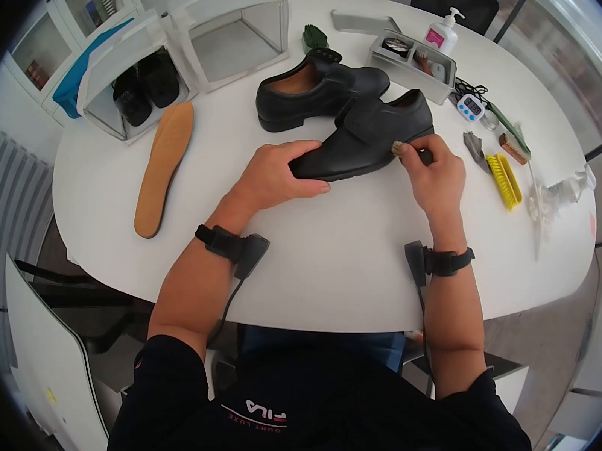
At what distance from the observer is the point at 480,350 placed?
0.236 metres

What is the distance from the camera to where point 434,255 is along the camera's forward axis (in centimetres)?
29.4

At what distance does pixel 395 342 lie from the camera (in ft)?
1.411

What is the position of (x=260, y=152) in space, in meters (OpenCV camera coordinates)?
(-0.060, -0.105, 0.319)

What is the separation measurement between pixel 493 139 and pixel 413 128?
1.032ft

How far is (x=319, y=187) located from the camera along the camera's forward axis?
0.319 m

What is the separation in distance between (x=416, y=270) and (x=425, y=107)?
0.928 feet

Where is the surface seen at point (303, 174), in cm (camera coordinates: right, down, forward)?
(0.4, -7.2, 31.9)

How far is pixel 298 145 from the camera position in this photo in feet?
1.046

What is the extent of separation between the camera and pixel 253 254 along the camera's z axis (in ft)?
1.088

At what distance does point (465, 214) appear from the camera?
0.362m

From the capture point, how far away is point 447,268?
275mm

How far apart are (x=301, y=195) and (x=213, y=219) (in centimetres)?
12.9

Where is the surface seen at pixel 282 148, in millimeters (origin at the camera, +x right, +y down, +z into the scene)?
(-27, -108, 311)

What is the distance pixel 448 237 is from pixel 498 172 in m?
0.286

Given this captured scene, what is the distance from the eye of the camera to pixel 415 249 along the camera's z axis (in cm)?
31.0

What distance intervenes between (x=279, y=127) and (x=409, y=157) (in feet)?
0.780

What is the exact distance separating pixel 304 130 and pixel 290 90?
0.279ft
